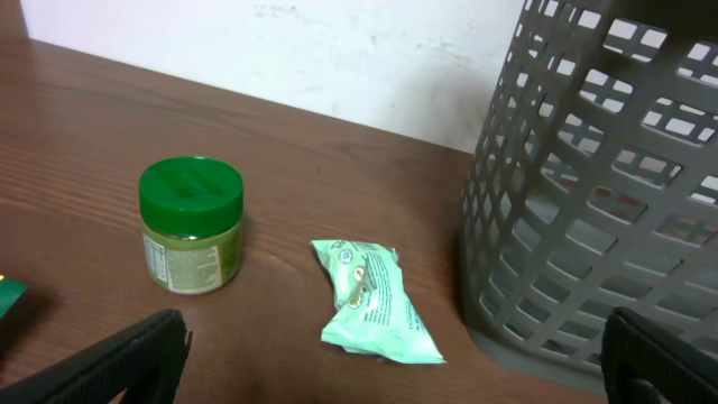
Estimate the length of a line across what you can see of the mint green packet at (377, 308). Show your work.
Actual span ≈ 8.5 cm
Endpoints: (371, 244), (383, 357)
Apparent span = √((383 − 371)² + (357 − 244)²) = 114 px
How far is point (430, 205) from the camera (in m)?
0.46
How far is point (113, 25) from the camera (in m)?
0.55
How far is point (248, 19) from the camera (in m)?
0.53
